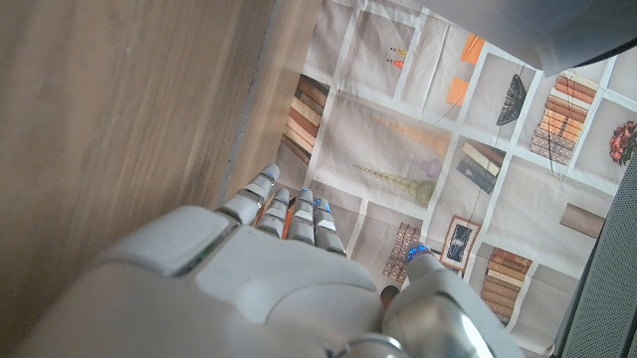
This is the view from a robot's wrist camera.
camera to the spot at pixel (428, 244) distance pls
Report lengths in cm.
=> 55.4
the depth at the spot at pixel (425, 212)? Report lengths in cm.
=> 55.0
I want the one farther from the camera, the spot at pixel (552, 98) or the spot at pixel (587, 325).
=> spot at pixel (587, 325)
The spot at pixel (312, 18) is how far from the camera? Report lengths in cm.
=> 46.2
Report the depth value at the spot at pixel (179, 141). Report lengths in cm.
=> 16.3
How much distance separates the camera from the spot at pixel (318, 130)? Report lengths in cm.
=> 53.1
